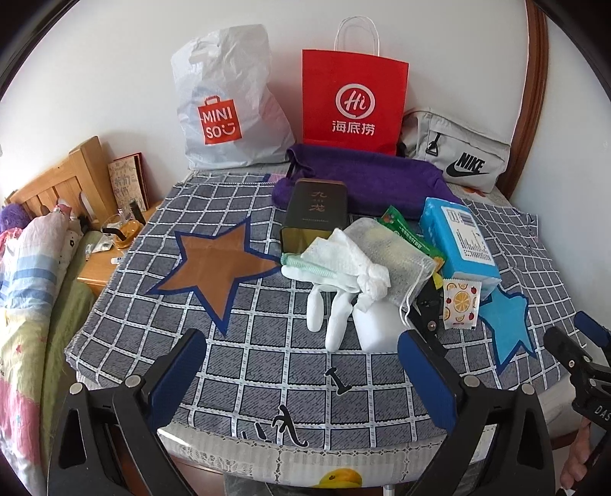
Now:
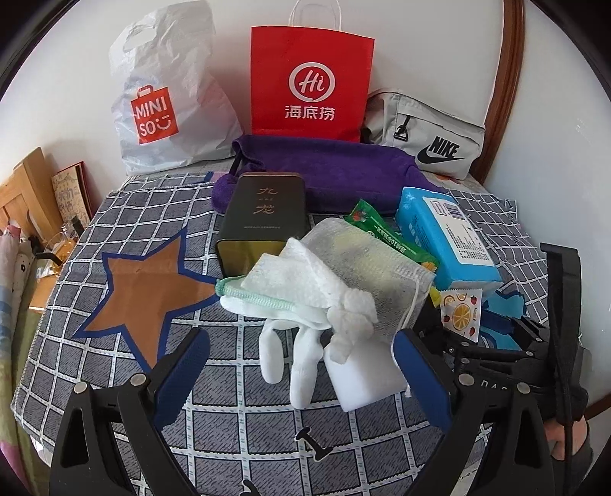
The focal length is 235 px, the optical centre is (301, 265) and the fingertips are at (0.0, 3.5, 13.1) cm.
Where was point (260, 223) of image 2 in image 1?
[314, 217]
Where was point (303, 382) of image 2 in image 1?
[335, 331]
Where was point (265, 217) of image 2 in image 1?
[318, 213]
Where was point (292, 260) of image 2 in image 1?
[336, 242]
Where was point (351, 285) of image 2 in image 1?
[374, 262]
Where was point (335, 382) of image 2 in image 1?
[359, 329]
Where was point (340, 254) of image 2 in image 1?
[369, 242]
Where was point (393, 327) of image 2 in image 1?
[402, 295]
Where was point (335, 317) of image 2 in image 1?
[362, 280]
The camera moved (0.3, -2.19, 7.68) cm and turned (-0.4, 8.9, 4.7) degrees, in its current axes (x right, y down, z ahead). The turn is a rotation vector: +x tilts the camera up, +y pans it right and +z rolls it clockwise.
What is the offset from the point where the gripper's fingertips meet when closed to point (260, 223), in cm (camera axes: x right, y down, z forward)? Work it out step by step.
Same point in image 1: (314, 217)
Lens distortion: too large to triangulate
Depth ≈ 19.7 cm
Right of the camera = (x - centre x) · depth / focal length = (260 - 301) · 19.7 / 235 = -3.4 cm
Down from the camera = (y - centre y) · depth / focal length = (223 - 265) · 19.7 / 235 = -3.5 cm
Offset = (right, down, depth) - fingertips = (-3.4, -3.5, 19.7) - (0.0, 3.5, 13.1) = (-3.4, -7.0, 6.6) cm
Between the fingers? no
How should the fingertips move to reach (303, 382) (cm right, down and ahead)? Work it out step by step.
Same point in image 1: (335, 331)
Lens distortion: too large to triangulate
Depth ≈ 15.2 cm
Right of the camera ≈ 0.1 cm
Down from the camera ≈ 8.3 cm
Offset = (right, down, depth) - fingertips = (0.1, 8.3, 15.2) - (0.0, 3.5, 13.1) = (0.1, 4.8, 2.1) cm
Between the fingers? no
